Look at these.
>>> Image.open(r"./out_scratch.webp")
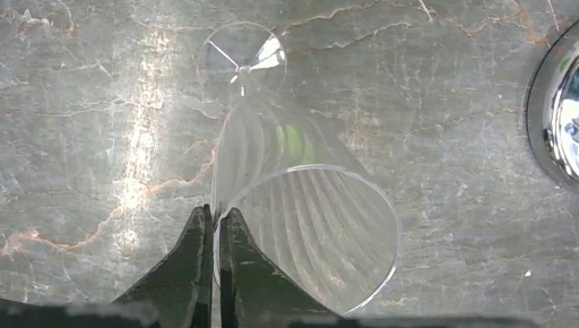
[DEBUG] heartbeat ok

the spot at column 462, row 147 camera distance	15.0 inches
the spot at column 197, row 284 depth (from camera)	3.5 inches
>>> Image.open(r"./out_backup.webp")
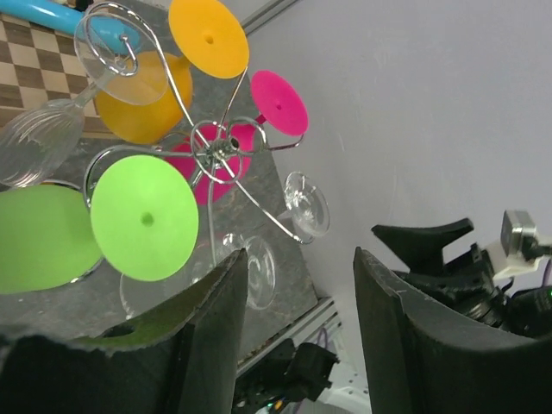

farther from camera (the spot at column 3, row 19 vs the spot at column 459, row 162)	the spot at column 459, row 162
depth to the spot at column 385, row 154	32.3 inches
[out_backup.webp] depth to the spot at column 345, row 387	24.0 inches
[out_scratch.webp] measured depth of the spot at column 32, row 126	13.3 inches
